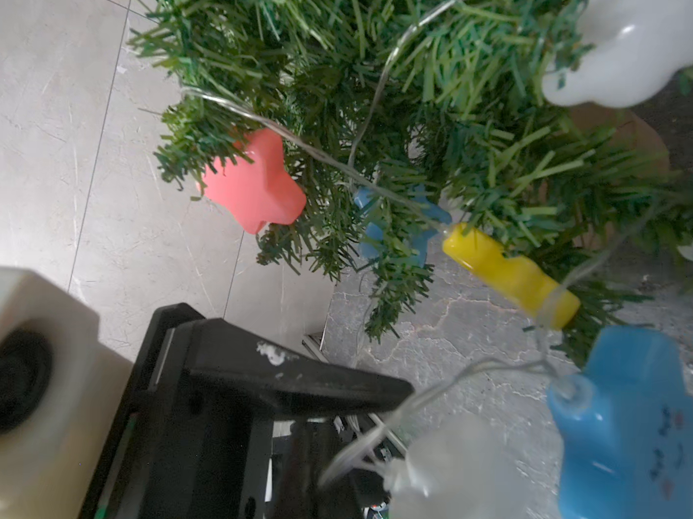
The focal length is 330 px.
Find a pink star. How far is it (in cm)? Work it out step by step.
Location: (254, 189)
Edges: (216, 201), (286, 172)
Apparent size = √((286 - 216)² + (201 - 172)²) = 76 px
Physical size ≈ 3.6 cm
Distance = focal length × physical size / apparent size = 330 × 3.6 / 76 = 15.6 cm
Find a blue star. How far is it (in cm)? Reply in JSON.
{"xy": [372, 240], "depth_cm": 17.3}
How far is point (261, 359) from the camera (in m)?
0.106
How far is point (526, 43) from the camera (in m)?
0.102
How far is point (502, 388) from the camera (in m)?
0.301
